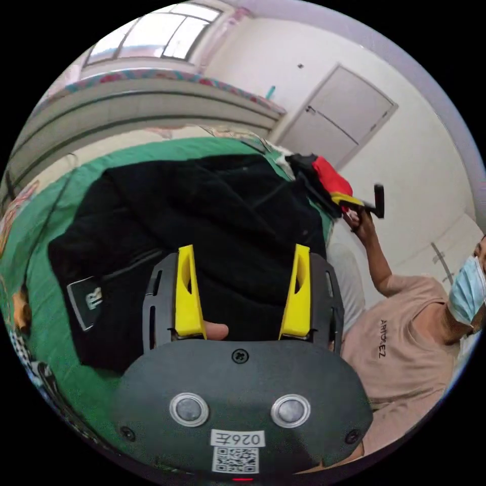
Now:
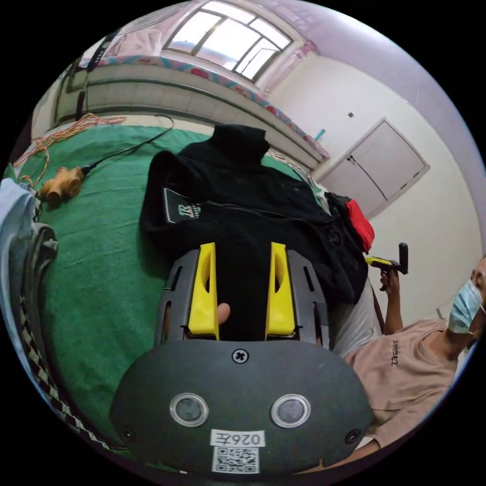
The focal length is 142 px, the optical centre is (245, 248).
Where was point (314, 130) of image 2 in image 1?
[263, 88]
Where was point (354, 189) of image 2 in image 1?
[320, 140]
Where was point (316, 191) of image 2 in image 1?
[275, 156]
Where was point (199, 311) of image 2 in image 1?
moved
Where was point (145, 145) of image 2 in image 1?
[51, 216]
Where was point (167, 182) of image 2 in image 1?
[68, 275]
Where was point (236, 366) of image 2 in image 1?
on the gripper
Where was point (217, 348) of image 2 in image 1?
on the gripper
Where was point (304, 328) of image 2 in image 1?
on the gripper
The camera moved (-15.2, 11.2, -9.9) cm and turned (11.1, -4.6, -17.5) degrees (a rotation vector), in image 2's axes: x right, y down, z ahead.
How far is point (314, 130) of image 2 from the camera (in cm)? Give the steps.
Same point in image 1: (263, 88)
Lens distortion: too large to triangulate
Estimated depth ≈ 220.9 cm
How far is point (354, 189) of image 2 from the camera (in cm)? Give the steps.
Same point in image 1: (320, 140)
Lens distortion: too large to triangulate
Estimated depth ≈ 212.1 cm
